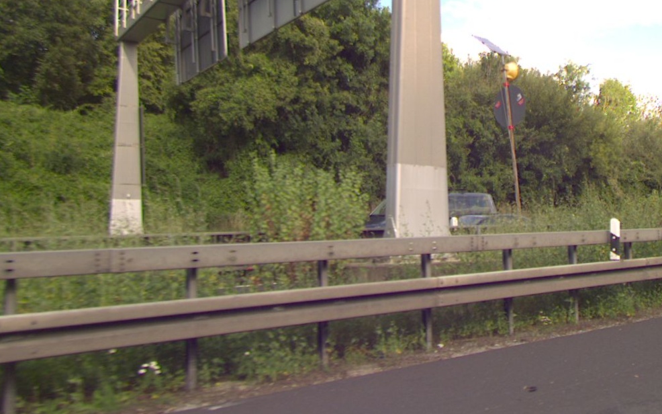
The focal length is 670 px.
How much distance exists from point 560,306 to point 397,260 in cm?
231

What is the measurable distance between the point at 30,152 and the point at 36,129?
405 centimetres

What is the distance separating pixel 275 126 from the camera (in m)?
29.1

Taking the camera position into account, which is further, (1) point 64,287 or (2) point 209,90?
(2) point 209,90

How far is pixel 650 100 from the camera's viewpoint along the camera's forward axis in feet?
244

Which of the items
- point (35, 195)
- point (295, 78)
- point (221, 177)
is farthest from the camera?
point (221, 177)

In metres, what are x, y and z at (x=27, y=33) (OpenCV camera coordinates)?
(-14.86, -8.31, 35.48)

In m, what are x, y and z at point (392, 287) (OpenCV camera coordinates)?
(0.62, 0.76, 6.57)

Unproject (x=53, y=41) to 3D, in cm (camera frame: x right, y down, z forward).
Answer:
(-1418, -829, 3690)

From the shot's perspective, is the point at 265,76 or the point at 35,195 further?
the point at 265,76

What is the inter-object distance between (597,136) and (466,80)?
27.0 ft

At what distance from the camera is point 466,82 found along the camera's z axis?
126 ft

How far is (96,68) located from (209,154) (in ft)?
48.9

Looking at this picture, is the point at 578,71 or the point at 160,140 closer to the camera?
the point at 160,140

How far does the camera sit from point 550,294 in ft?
29.2

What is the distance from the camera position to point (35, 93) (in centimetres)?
3708

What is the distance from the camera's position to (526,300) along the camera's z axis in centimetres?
909

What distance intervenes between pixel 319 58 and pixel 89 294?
23.0 metres

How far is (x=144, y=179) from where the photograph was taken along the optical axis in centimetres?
2719

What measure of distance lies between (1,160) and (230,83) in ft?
27.9

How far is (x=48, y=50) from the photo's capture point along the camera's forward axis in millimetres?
36643

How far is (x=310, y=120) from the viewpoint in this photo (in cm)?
2772

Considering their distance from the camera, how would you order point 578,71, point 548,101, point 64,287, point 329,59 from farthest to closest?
point 578,71 → point 548,101 → point 329,59 → point 64,287
